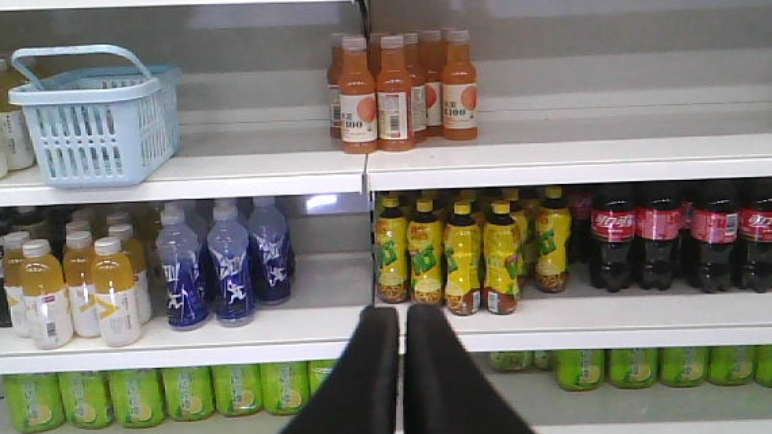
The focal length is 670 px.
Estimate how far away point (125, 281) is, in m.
1.129
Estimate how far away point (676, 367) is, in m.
1.372
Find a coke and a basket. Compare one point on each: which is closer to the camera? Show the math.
Coke: pixel (611, 221), depth ~ 121.9 cm
Basket: pixel (104, 127), depth ~ 98.4 cm
Comparison: 98.4 < 121.9
Closer to the camera: basket
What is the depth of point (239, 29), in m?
1.325
